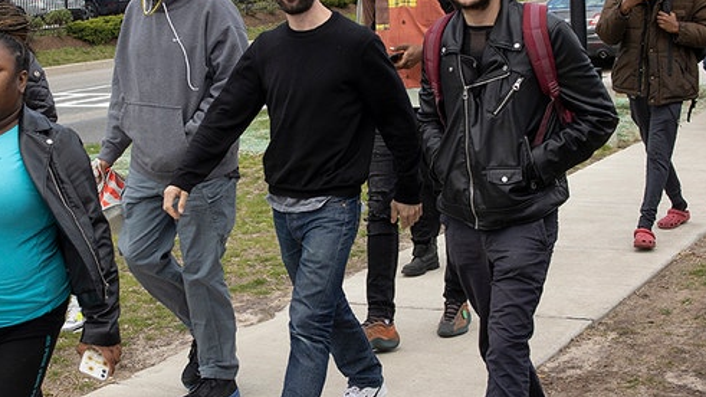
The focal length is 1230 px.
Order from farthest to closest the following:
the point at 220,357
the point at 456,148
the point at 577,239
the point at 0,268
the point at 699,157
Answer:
the point at 699,157 > the point at 577,239 > the point at 220,357 > the point at 456,148 > the point at 0,268

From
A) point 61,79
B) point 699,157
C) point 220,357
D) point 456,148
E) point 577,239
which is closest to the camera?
point 456,148

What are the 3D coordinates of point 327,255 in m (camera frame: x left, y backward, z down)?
(0.09, -4.24, 0.20)

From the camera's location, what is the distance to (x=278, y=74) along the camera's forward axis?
14.1 feet

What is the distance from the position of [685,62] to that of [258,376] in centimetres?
351

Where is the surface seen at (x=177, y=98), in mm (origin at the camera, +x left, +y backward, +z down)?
(700, -4854, -399)

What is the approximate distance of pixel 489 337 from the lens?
389 centimetres

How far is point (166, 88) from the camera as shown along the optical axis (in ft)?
16.0

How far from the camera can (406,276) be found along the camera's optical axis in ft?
23.6

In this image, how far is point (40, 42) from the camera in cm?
3350

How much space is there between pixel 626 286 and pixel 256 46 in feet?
10.5

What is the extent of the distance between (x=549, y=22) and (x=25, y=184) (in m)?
1.70

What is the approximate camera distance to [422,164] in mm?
4762

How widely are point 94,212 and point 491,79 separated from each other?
130 centimetres

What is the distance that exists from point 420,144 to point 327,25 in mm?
532

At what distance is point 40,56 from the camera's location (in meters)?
30.9

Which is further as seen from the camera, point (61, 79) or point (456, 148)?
point (61, 79)

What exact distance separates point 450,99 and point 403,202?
646 millimetres

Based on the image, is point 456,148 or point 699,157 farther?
point 699,157

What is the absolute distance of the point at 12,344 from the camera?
11.0 ft

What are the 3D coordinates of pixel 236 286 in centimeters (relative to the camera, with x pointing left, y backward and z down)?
(70, -730, 53)

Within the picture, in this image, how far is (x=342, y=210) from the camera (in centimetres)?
429

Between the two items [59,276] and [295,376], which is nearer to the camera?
[59,276]
